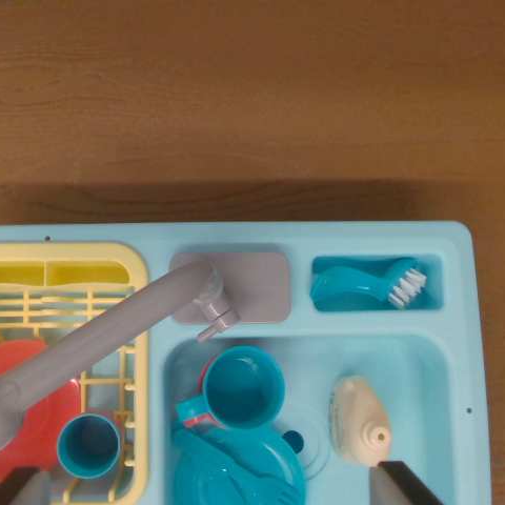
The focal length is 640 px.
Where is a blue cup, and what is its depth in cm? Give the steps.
Position in the image: (242, 386)
Edge pixels: (230, 349), (230, 428)
Size in pixels = 428 - 349 = 79 px
Real size: about 5.5 cm
Distance = focal length * real size / size in pixels = 640 * 5.5 / 79 = 44.6 cm
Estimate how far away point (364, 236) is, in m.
0.461
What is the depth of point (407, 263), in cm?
46.7
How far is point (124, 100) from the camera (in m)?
0.569
